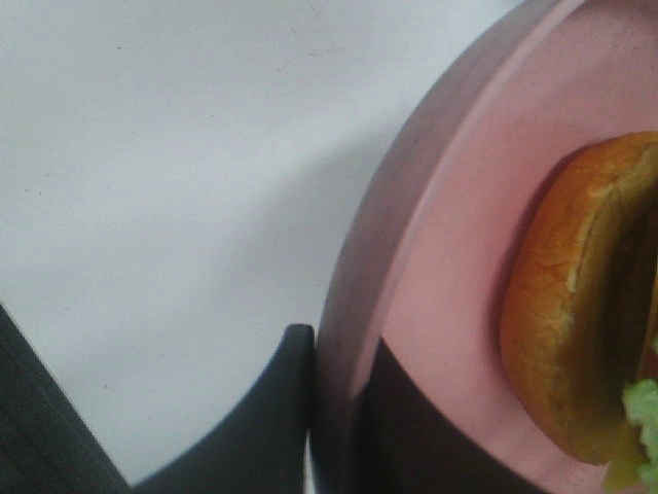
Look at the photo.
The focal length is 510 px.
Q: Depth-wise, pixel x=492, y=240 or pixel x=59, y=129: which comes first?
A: That's pixel x=492, y=240.
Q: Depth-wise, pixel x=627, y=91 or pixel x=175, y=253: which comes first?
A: That's pixel x=627, y=91.
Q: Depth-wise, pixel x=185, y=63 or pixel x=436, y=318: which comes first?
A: That's pixel x=436, y=318.
